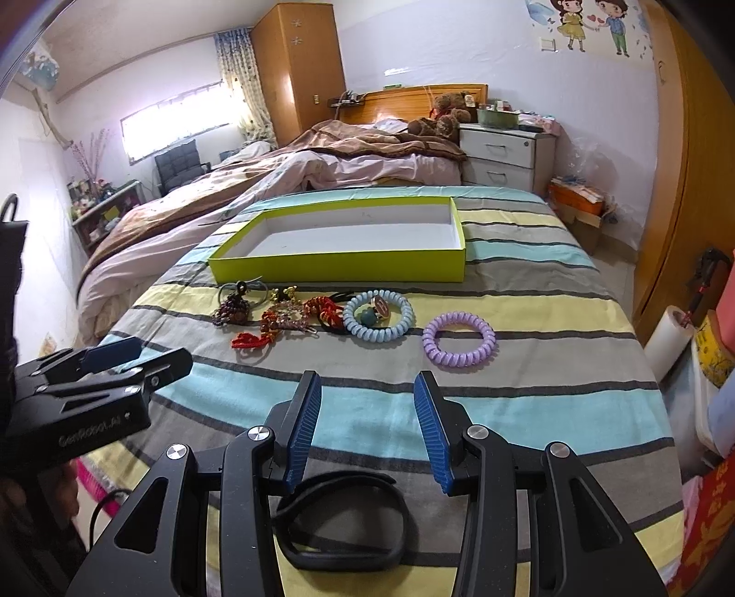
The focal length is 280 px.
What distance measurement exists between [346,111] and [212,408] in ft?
8.691

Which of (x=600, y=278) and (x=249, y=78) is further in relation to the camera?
(x=249, y=78)

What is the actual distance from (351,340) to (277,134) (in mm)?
2984

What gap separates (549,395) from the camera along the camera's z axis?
14.6cm

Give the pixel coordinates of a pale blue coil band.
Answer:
(379, 315)

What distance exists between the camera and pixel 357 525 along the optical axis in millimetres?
109

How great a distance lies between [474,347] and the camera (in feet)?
0.623

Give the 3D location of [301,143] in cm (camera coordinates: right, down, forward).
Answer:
(-52.7, -134.9, 200.1)

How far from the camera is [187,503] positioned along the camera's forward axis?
0.048 metres

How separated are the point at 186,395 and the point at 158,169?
112.83 inches

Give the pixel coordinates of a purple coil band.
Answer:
(460, 340)

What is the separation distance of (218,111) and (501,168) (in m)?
2.782

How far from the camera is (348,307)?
0.222 meters

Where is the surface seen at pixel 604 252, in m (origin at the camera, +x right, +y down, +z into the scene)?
(1.326, -0.311, 1.129)

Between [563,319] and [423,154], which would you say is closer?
[563,319]

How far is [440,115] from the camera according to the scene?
1301 millimetres

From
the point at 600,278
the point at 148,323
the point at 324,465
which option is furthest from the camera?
the point at 148,323

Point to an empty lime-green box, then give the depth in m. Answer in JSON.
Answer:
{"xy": [340, 267], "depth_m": 0.259}

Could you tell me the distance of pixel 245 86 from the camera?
2023mm

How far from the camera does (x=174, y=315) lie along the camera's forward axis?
272 millimetres
